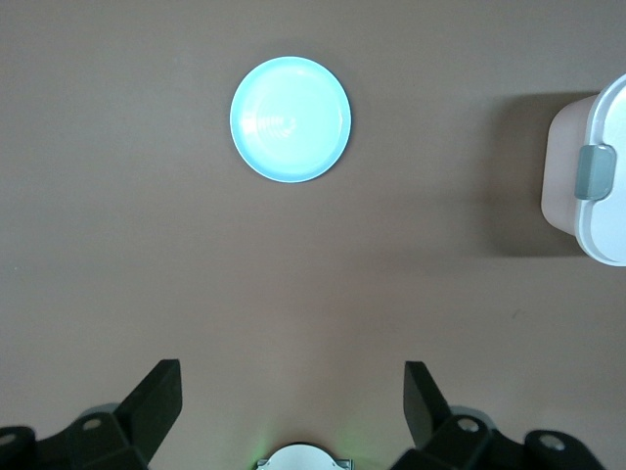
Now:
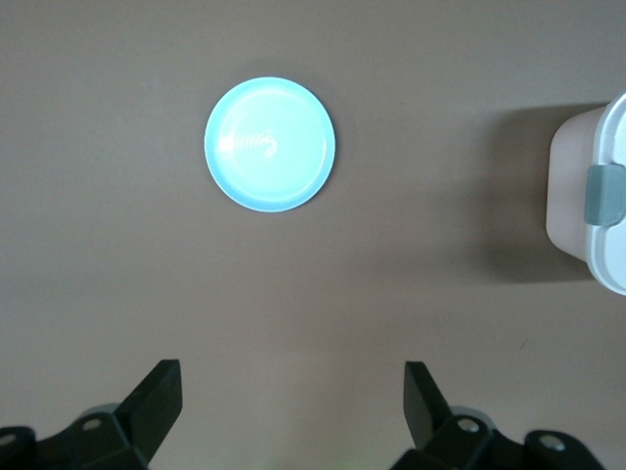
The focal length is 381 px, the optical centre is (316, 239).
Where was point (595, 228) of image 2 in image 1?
[583, 203]
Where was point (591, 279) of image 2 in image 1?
[580, 252]
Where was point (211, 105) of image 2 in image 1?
[238, 80]
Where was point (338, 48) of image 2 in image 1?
[357, 31]
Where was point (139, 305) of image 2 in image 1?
[163, 266]
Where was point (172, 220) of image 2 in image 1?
[197, 188]
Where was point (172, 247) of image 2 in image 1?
[196, 213]
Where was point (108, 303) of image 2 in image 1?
[134, 263]
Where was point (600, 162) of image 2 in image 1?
[590, 142]
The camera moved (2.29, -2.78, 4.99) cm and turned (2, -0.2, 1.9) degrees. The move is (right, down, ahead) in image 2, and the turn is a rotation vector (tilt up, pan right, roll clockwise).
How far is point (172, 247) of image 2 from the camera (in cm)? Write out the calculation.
Match in image 1: (196, 213)
Lens distortion: small
Corrected for the turn = (196, 213) rotated by (-2, 0.2, -1.9) degrees = (197, 230)
Shift in x = 197 − 172 = 25 px
Pixels from centre = 197 − 316 = -119 px
Depth = (focal length × move right − pixels from centre × move ahead) ÷ shift = (381 × 2.29 − (-119) × 4.99) ÷ 25 = (872.49 − (-593.81)) ÷ 25 = 1466.3 ÷ 25 = 58.7 cm
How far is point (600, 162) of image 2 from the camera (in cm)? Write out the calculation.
Match in image 1: (590, 142)
Lens distortion: small
Corrected for the turn = (590, 142) rotated by (-2, 0.2, -1.9) degrees = (587, 147)
Shift in y = 147 − 162 = -15 px
Pixels from centre = 147 − 239 = -92 px
Depth = (focal length × move down − pixels from centre × move ahead) ÷ shift = (381 × (-2.78) − (-92) × 4.99) ÷ (-15) = (-1059.18 − (-459.08)) ÷ (-15) = -600.1 ÷ (-15) = 40.0 cm
